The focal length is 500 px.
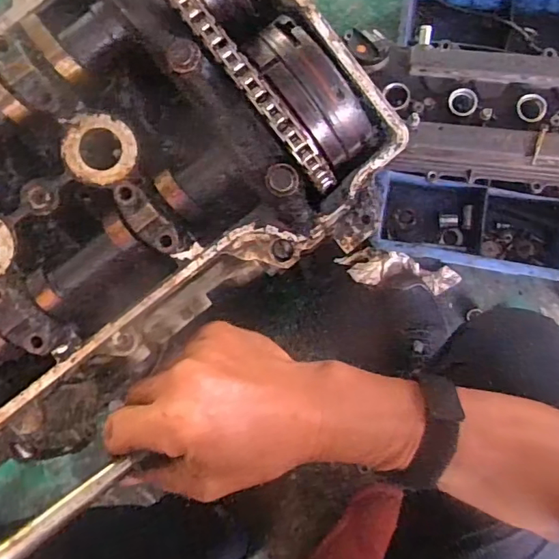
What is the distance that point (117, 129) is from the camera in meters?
0.296

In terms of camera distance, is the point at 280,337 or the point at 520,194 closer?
the point at 520,194

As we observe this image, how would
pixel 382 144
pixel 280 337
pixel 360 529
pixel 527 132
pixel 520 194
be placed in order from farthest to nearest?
pixel 280 337 → pixel 360 529 → pixel 520 194 → pixel 527 132 → pixel 382 144

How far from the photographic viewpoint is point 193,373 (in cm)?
28.2

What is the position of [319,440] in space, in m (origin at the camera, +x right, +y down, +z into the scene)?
(0.024, 0.089, 0.292)

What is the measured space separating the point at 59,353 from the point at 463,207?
0.580 meters

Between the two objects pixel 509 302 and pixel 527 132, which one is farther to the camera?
pixel 509 302

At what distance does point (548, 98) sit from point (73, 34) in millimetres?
572

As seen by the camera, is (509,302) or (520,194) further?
(509,302)

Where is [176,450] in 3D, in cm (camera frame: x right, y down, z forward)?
(-5.0, 8.5, 27.7)

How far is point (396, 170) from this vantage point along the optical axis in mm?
698

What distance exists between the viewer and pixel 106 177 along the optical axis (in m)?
0.301

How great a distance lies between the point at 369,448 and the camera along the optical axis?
29.2 cm

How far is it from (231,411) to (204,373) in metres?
0.025

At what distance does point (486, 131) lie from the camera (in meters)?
0.591

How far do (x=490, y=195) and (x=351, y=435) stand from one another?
51.1 centimetres

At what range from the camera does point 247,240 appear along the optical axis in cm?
29.8

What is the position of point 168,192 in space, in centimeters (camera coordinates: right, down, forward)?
(-5.9, -4.9, 28.6)

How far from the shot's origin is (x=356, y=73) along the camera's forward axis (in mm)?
280

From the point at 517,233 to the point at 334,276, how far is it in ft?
0.935

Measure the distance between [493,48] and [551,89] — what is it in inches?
4.75

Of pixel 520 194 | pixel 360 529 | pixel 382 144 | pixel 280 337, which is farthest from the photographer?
pixel 280 337

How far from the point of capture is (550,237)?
27.58 inches
